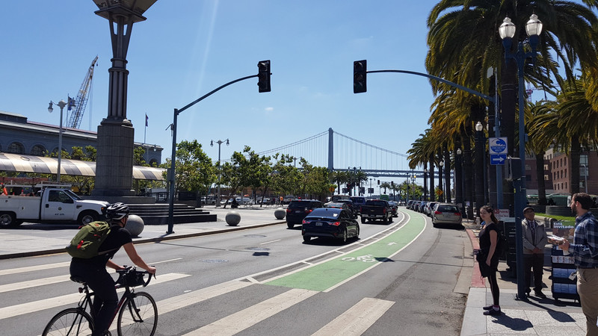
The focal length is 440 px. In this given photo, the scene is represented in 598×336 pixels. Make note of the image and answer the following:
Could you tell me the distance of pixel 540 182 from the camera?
1731 inches

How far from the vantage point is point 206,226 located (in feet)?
84.8

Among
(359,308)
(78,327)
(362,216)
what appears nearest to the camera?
(78,327)

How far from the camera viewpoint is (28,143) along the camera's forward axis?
226 feet

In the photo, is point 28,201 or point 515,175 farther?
point 28,201

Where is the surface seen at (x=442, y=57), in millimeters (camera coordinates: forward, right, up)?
(21016, 6847, 5247)

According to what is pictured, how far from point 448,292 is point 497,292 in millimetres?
2606

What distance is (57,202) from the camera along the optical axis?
21.7 m

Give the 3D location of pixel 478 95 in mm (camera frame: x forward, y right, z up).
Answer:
(17000, 6920, 2805)

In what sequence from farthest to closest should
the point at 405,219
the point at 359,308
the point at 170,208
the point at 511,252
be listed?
the point at 405,219 → the point at 170,208 → the point at 511,252 → the point at 359,308

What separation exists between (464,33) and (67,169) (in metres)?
43.5

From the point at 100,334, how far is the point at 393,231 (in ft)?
77.8

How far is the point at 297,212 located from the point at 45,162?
3176cm

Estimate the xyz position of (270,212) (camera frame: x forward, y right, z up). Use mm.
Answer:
(49562, -3146, -4991)

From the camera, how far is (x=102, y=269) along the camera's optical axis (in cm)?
496

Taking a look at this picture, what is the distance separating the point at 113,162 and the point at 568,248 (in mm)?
27833

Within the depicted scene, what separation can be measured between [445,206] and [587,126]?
1013cm

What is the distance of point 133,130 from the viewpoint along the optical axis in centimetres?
2995

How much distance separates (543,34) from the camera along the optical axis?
1920cm

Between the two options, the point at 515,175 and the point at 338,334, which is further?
the point at 515,175

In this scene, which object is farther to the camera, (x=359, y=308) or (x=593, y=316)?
(x=359, y=308)

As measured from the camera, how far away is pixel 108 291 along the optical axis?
16.3 ft

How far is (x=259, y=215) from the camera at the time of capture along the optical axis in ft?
137
